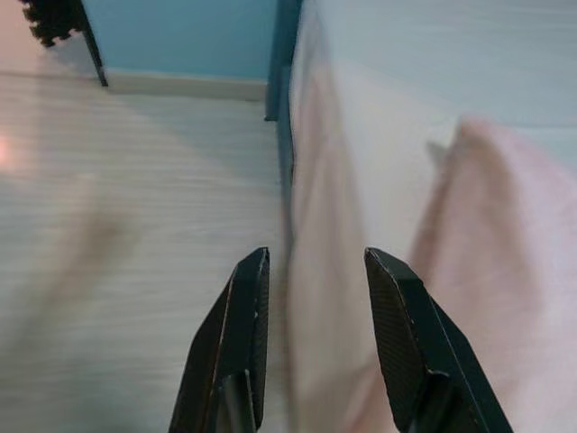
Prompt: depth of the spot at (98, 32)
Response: The spot at (98, 32) sits about 85.2 centimetres away.

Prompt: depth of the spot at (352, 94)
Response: The spot at (352, 94) sits about 46.7 centimetres away.

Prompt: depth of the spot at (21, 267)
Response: The spot at (21, 267) sits about 79.7 centimetres away.

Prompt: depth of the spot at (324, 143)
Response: The spot at (324, 143) sits about 45.8 centimetres away.

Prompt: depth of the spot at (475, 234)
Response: The spot at (475, 234) sits about 28.8 centimetres away.

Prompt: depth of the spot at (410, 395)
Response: The spot at (410, 395) sits about 7.4 centimetres away.

